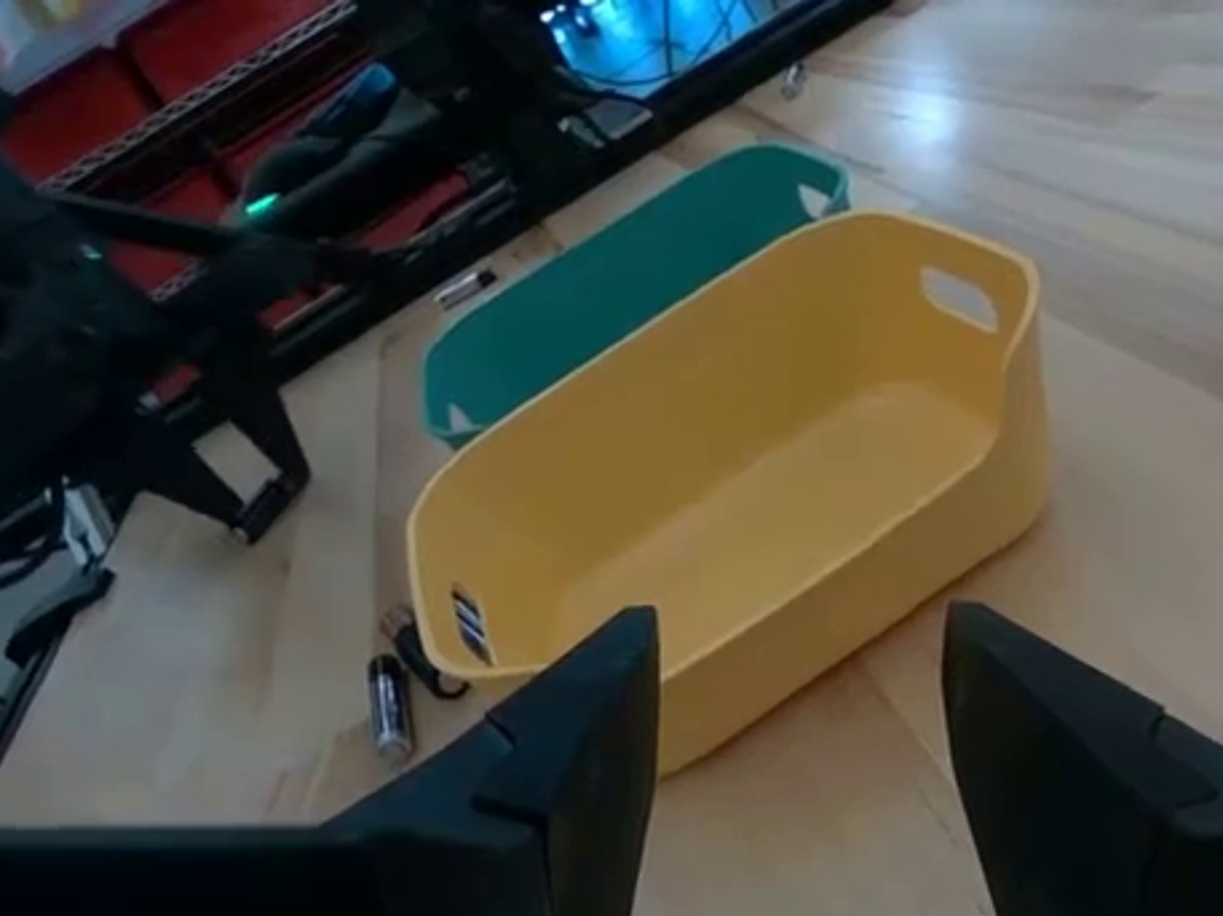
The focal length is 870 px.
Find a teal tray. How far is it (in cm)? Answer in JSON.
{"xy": [603, 290], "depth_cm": 34.2}
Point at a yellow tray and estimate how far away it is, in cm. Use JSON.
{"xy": [774, 467], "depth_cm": 26.8}
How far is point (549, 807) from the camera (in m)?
0.06
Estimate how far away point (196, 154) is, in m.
2.17
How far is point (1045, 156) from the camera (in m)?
0.35
